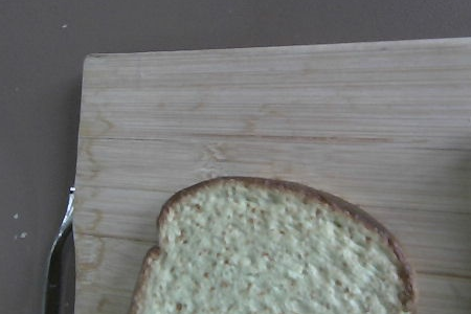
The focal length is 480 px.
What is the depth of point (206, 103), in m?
0.21
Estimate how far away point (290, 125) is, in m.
0.20
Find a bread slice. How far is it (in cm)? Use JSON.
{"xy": [274, 291], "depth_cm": 17.6}
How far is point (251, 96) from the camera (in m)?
0.20
